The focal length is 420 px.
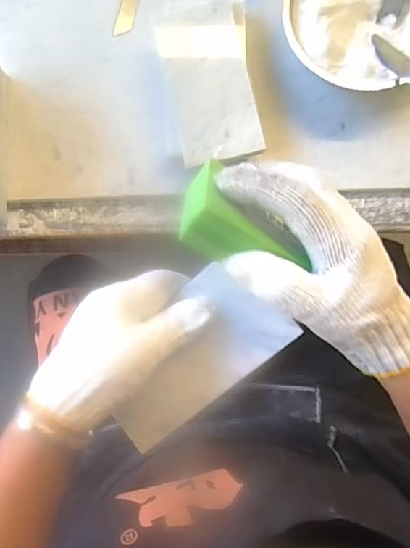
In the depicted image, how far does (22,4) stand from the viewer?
0.461m

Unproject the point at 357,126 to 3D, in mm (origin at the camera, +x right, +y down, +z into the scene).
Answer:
(147, -141, 437)

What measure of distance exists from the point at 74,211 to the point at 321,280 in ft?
0.937

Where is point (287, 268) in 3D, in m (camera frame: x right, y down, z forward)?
(0.049, -0.002, 0.255)

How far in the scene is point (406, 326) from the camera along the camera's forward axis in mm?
270

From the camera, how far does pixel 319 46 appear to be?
15.98 inches

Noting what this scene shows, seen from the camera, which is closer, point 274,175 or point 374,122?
point 274,175

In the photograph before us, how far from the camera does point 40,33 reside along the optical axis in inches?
17.94

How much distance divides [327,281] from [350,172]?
220 mm

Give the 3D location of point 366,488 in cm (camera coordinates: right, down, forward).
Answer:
(10.7, 14.3, 27.4)

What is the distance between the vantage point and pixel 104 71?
1.484ft

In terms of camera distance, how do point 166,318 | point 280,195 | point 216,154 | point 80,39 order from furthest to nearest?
point 80,39
point 216,154
point 166,318
point 280,195

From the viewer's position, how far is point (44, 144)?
0.435m

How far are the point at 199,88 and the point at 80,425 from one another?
0.320 metres

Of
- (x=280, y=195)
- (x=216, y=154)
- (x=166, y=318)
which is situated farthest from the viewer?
(x=216, y=154)

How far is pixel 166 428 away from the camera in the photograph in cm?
30.3

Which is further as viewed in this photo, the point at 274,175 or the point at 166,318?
the point at 166,318

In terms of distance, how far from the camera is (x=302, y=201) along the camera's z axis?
0.250 meters

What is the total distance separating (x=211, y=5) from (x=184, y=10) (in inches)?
1.01

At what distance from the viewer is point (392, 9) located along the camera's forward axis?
0.434 meters

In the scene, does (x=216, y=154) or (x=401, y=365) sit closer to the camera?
(x=401, y=365)

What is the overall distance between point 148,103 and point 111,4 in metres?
0.110

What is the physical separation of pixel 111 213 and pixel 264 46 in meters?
0.223
